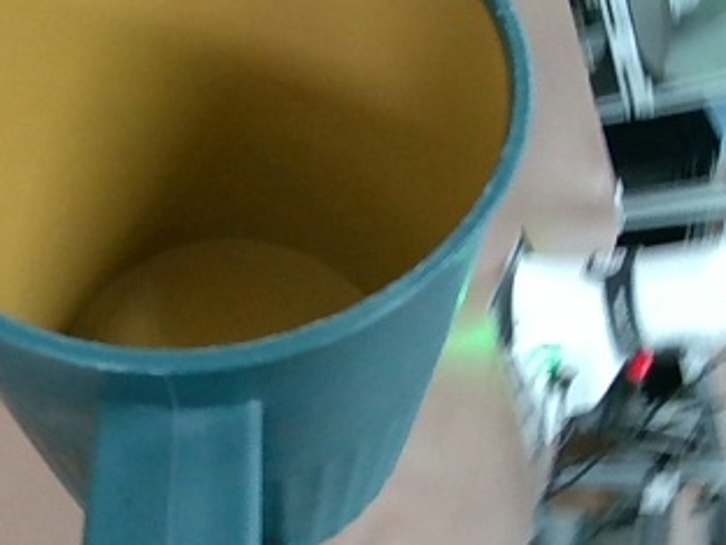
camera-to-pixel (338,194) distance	6.6 in.
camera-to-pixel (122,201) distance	6.6 in.
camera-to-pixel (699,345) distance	47.1 in.
